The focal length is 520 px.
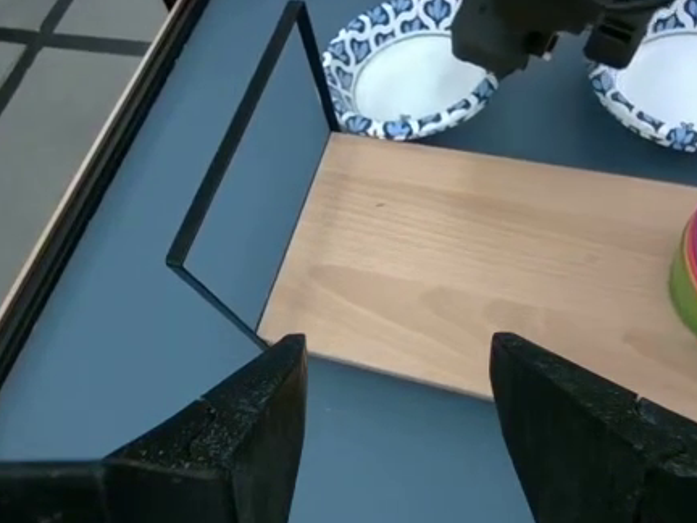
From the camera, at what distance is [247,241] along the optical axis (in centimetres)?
35.9

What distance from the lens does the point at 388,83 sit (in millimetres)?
536

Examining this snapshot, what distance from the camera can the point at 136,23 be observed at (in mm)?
1951

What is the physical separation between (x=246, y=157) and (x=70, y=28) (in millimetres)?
2097

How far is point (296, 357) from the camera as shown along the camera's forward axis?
0.306ft

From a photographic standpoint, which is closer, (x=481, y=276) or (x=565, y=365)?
(x=565, y=365)

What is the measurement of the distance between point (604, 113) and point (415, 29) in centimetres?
21.2

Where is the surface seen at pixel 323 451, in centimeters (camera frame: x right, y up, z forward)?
(-1.9, -14.4, 39.7)

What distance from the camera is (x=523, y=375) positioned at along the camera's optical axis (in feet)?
0.290

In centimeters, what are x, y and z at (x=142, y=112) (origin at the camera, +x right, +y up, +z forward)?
(-22.8, 16.6, 58.0)

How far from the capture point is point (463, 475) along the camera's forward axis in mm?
371

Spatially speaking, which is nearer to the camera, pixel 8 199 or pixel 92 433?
pixel 92 433

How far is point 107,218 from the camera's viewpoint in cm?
53.0

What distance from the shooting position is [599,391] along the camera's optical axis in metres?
0.077

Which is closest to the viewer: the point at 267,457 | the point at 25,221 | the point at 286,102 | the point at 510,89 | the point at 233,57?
the point at 267,457

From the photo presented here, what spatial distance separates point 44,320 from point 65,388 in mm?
75

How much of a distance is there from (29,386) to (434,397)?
35.4 centimetres

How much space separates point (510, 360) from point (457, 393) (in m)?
0.318

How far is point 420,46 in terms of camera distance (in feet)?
1.822

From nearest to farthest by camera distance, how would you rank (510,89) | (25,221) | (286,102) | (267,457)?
(267,457), (286,102), (510,89), (25,221)

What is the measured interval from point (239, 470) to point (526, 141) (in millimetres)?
482

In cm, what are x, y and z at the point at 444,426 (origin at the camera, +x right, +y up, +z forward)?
(7.2, -12.3, 38.8)

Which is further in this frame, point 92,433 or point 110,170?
point 110,170
